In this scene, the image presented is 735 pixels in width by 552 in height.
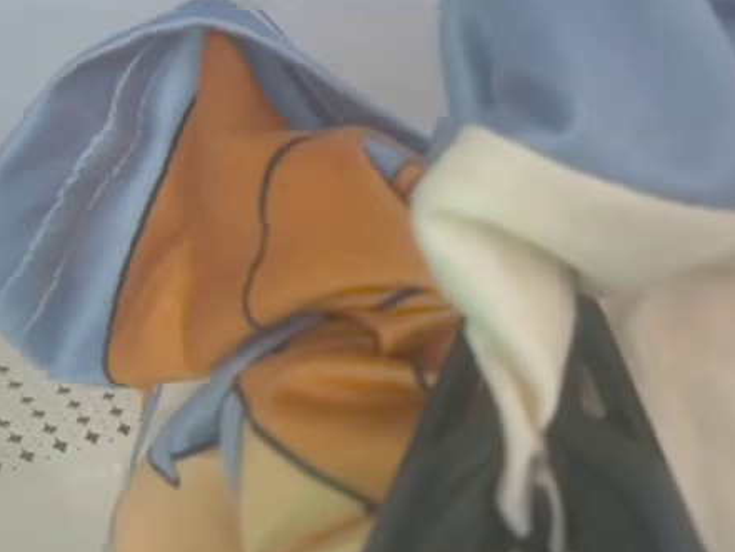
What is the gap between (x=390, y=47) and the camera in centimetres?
26.8

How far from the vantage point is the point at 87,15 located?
0.756 ft

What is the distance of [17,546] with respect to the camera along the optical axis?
0.381 meters

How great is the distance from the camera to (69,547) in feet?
1.259

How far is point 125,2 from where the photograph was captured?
22.8 centimetres

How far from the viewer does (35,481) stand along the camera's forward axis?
1.233ft

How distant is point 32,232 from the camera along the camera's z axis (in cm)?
13.1
